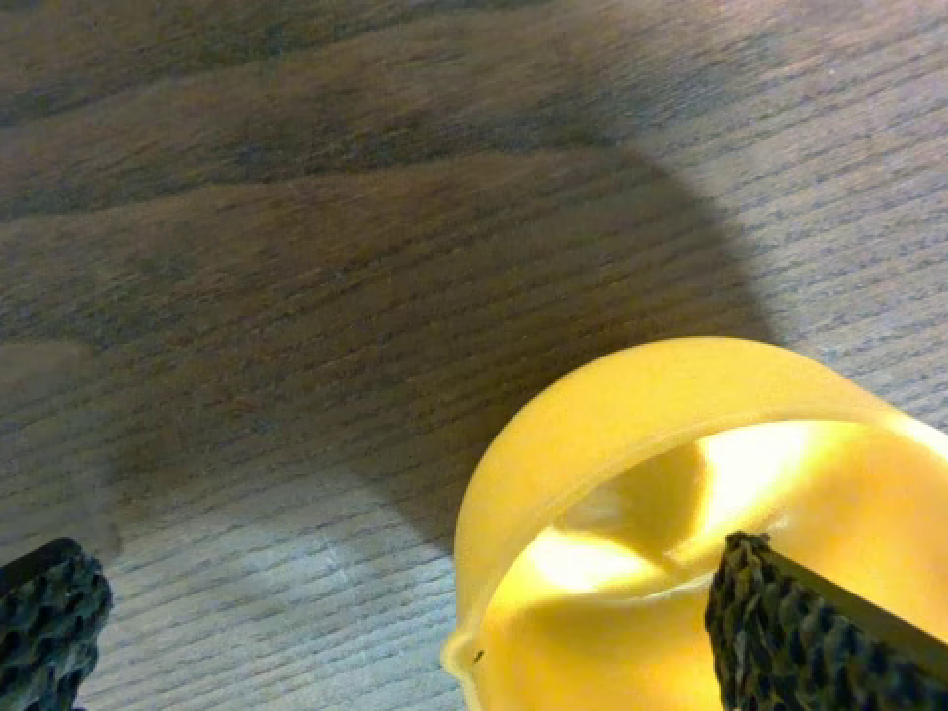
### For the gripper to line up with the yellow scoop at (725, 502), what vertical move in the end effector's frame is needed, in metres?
0.007 m up

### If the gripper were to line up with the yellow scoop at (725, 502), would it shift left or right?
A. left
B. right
B

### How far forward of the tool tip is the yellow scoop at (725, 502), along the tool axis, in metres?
0.010 m

